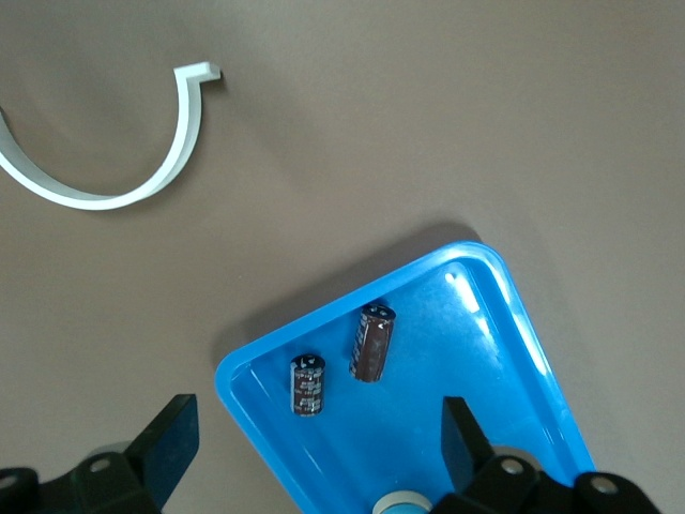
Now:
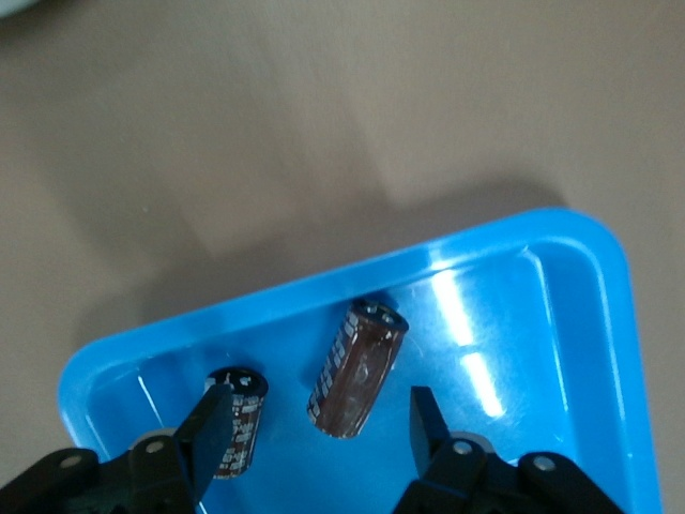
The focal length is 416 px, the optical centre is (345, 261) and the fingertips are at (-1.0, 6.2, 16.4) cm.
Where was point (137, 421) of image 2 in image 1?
[255, 394]
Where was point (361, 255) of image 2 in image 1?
[362, 280]
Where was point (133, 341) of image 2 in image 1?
[248, 350]
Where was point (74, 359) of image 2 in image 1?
[220, 365]
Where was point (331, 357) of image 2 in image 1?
[356, 339]
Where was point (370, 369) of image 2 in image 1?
[379, 342]
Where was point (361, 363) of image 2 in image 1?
[373, 340]
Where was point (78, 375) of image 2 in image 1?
[224, 374]
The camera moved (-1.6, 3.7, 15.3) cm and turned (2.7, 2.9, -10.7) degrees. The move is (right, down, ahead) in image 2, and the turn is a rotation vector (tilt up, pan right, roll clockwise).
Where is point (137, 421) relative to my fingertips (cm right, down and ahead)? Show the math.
Match in image 1: (255, 394)
Lens distortion: small
Without the rotation = (255, 394) rotated by (-2.7, -2.9, 10.7) degrees = (205, 396)
Disparity in x = 205 − 137 = 68 px
Pixels from centre = 205 − 345 = -140 px
Depth = (focal length × move right − pixels from centre × move ahead) / disparity = (416 × (-1.6) − (-140) × 15.3) / 68 = (-665.6 − (-2142)) / 68 = 1476.4 / 68 = 21.7 cm
Right of the camera = (x − centre x) × depth / focal length = (137 − 345) × 21.7 / 416 = -10.8 cm
Down from the camera = (y − centre y) × depth / focal length = (421 − 261) × 21.7 / 416 = 8.3 cm
From the fingertips = (right, down, depth) − fingertips = (-10.8, 8.3, 21.7) − (-1.0, 6.2, 16.4) = (-9.8, 2.1, 5.3) cm
Would closing now pinch that exact spot? no
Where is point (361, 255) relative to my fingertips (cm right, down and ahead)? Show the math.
Match in image 1: (362, 280)
Lens distortion: small
Without the rotation = (362, 280) rotated by (-2.7, -2.9, 10.7) degrees = (335, 300)
Disparity in y = 300 − 255 = 45 px
Pixels from centre = 300 − 261 = 39 px
Depth = (focal length × move down − pixels from centre × move ahead) / disparity = (416 × 3.7 − 39 × 15.3) / 45 = (1539.2 − 596.7) / 45 = 942.5 / 45 = 20.9 cm
Right of the camera = (x − centre x) × depth / focal length = (361 − 345) × 20.9 / 416 = 0.8 cm
Down from the camera = (y − centre y) × depth / focal length = (255 − 261) × 20.9 / 416 = -0.3 cm
From the fingertips = (right, down, depth) − fingertips = (0.8, -0.3, 20.9) − (-1.0, 6.2, 16.4) = (1.8, -6.5, 4.5) cm
Would closing now pinch that exact spot? no
